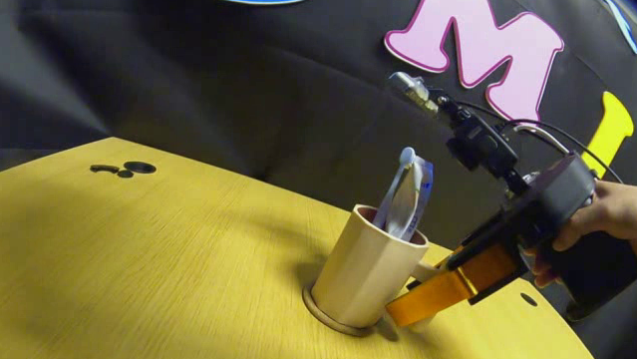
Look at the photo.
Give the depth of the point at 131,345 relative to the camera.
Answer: 6.1 in
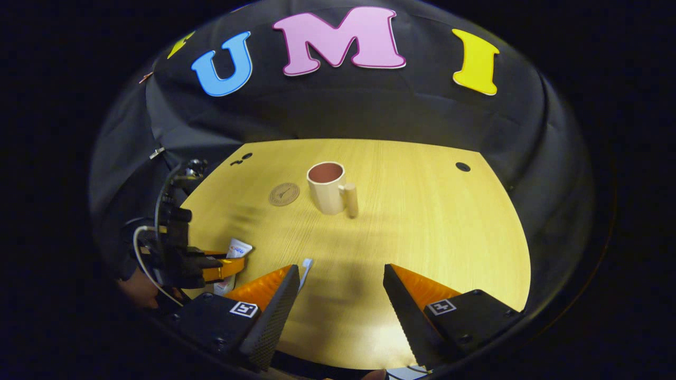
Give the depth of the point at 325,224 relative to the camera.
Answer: 14.0 in
